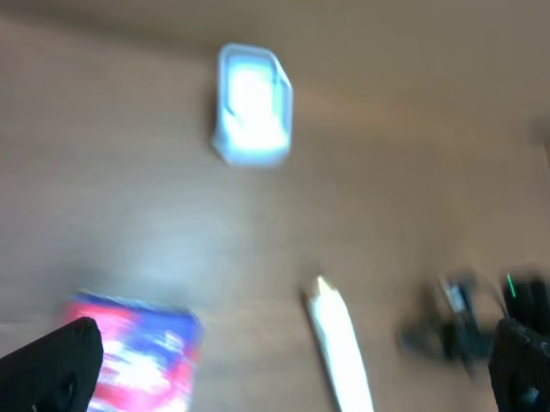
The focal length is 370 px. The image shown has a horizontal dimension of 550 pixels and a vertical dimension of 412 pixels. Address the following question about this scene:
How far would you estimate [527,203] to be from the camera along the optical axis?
0.826 meters

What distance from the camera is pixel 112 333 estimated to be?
1.262ft

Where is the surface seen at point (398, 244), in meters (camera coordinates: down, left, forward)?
(0.067, -0.215, 0.642)

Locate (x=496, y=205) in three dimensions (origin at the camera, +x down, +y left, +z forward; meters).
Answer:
(-0.001, -0.478, 0.780)

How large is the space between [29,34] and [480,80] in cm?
72.0

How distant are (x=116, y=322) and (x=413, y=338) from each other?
0.450 metres

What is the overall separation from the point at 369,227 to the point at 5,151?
1.702 ft

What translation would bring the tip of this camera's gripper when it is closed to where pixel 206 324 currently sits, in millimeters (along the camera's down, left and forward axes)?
(119, 90, 387)

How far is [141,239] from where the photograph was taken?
0.477m

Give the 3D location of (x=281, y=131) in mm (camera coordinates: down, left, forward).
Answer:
(-106, -9, 527)

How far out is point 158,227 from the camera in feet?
1.605

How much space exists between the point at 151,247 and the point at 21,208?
0.150 metres

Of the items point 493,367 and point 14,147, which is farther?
point 14,147

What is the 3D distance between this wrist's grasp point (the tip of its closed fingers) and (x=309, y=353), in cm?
46.9

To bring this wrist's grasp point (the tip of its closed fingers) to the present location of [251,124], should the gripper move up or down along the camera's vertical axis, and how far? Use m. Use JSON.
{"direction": "up", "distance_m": 0.145}

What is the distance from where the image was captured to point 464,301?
1.806 feet

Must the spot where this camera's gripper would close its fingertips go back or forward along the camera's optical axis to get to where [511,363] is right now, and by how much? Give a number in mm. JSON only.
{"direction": "back", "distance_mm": 17}

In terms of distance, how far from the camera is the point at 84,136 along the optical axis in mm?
481

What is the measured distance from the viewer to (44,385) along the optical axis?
76 millimetres

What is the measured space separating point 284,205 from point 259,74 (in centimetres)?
19.2

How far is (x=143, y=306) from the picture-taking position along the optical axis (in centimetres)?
45.8

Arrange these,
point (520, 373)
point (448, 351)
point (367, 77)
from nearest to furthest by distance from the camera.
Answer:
point (520, 373) → point (448, 351) → point (367, 77)

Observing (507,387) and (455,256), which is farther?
(455,256)

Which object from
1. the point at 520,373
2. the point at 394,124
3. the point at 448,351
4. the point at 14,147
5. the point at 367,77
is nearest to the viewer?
the point at 520,373

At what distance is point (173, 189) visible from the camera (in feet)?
1.674

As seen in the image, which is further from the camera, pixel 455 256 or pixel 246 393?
pixel 455 256

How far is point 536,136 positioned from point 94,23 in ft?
3.251
